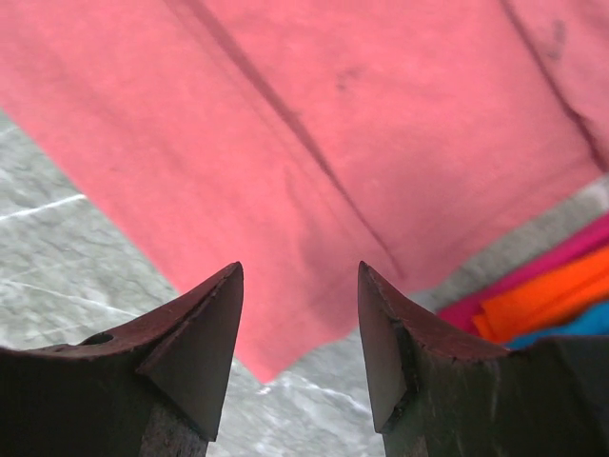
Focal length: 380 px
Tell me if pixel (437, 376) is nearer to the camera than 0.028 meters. No.
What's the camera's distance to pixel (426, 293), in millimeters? Roughly 219 millimeters from the viewpoint.
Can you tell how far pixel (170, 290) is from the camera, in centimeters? Roughly 22.2 centimeters.
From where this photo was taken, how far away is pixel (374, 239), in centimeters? 20.5 centimeters from the camera.
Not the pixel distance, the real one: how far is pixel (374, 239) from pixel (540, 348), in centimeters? They're about 17.1 centimeters apart.
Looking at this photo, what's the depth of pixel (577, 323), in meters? It's roughly 0.162 meters from the lens.
